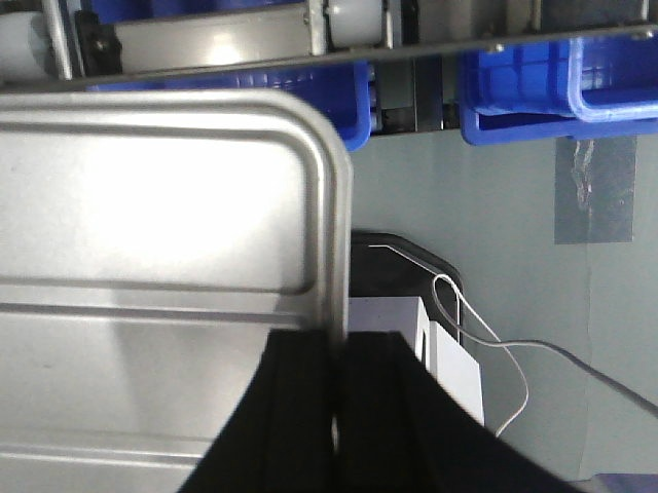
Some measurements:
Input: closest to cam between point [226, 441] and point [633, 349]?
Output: point [226, 441]
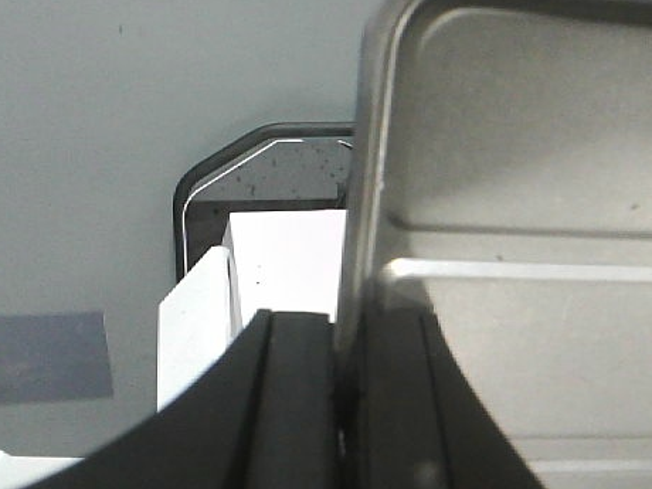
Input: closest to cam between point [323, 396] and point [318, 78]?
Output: point [323, 396]
